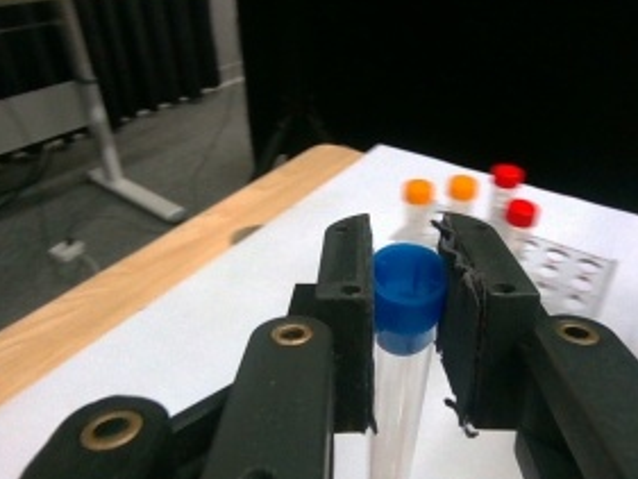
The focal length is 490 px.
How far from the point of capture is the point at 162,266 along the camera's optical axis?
508 mm

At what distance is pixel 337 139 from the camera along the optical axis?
5.128 ft

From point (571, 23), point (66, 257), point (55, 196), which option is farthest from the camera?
point (55, 196)

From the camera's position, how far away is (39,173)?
6.479 ft

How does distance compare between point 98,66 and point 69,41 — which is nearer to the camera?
point 69,41

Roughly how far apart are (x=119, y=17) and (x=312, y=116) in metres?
1.167

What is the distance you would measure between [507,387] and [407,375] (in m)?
0.028

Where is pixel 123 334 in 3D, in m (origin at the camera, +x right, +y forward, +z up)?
(-0.154, 0.403, -0.076)

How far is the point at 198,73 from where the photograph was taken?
259.4cm

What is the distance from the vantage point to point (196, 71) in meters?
2.571

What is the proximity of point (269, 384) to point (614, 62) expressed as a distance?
3.295 feet

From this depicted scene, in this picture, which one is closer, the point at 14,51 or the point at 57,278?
the point at 57,278

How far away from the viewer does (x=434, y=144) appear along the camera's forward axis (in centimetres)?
124.0

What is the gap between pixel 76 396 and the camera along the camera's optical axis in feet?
1.167

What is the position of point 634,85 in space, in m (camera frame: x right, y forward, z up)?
(0.561, 0.830, 0.275)

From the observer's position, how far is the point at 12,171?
197.2 cm

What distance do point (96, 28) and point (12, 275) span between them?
1159mm
